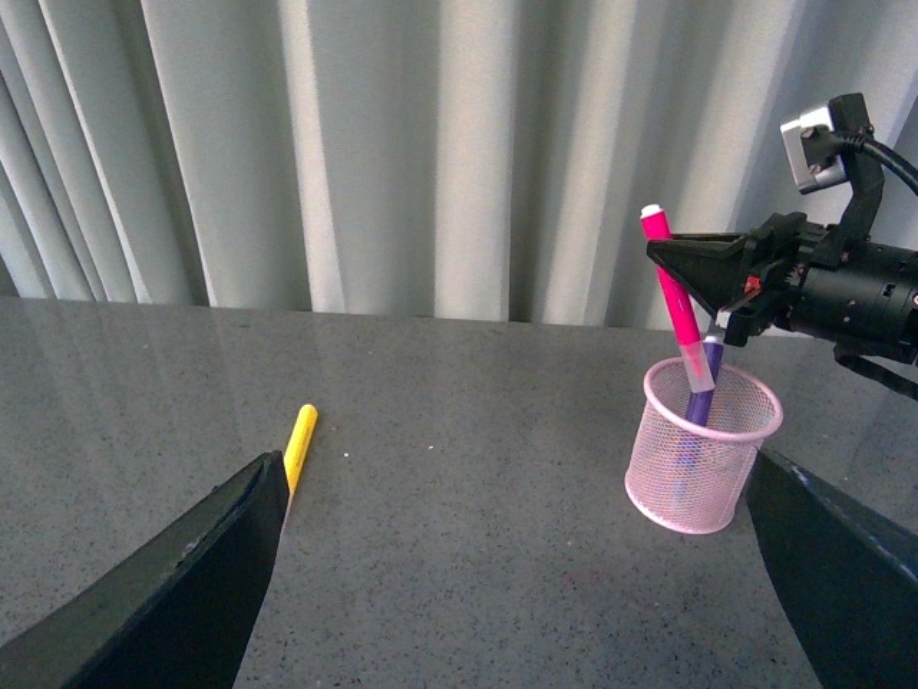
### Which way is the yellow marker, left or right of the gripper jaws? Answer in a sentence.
Measured against the claw, the yellow marker lies left.

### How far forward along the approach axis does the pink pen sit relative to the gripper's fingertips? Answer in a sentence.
The gripper's remaining advance to be level with the pink pen is 0.244 m.

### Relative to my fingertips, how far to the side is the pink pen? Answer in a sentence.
The sideways correction needed to align the end effector with the pink pen is 0.104 m right.

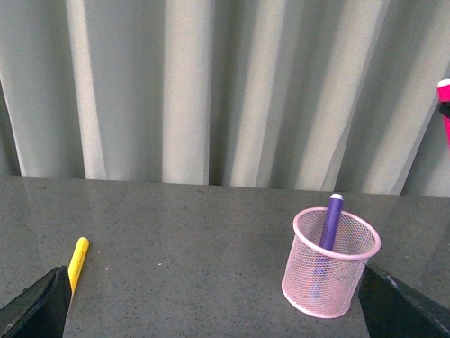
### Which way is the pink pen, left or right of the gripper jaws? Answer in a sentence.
Measured against the claw, the pink pen lies right.

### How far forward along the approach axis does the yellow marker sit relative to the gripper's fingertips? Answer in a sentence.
The gripper's remaining advance to be level with the yellow marker is 0.272 m.

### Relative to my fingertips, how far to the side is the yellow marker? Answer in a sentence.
The sideways correction needed to align the end effector with the yellow marker is 0.137 m left.

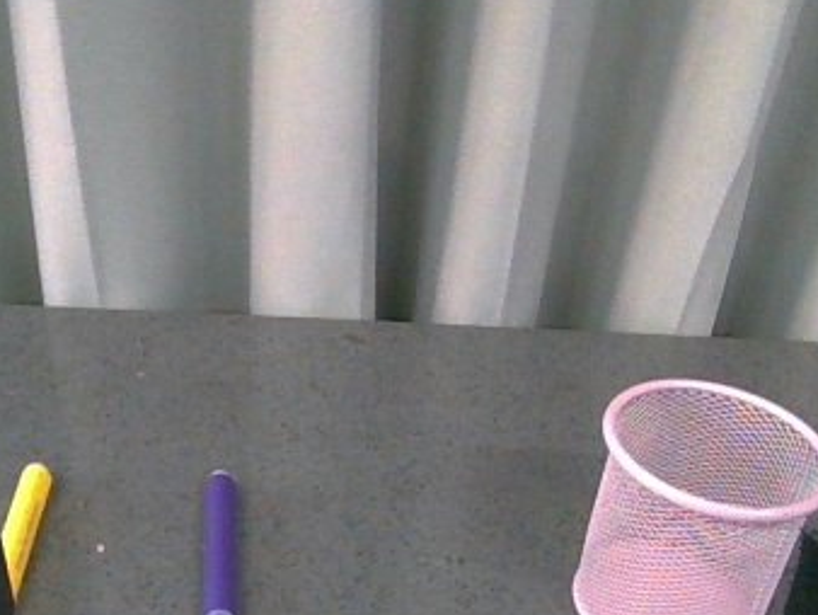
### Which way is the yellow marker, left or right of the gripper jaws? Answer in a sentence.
Measured against the claw, the yellow marker lies left.

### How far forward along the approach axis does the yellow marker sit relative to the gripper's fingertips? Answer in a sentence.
The gripper's remaining advance to be level with the yellow marker is 0.287 m.

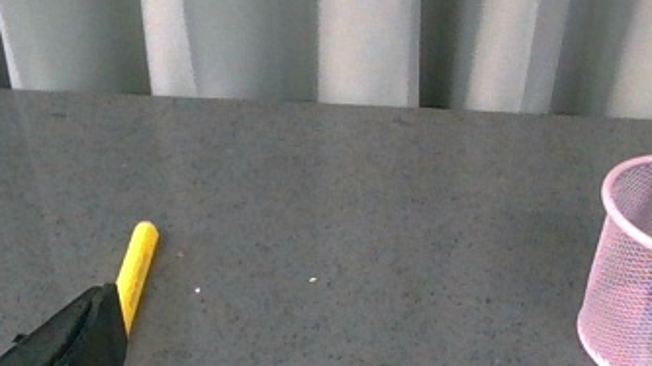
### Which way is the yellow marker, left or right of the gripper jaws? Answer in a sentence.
Measured against the claw, the yellow marker lies left.

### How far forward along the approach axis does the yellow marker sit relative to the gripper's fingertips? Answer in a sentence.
The gripper's remaining advance to be level with the yellow marker is 0.281 m.

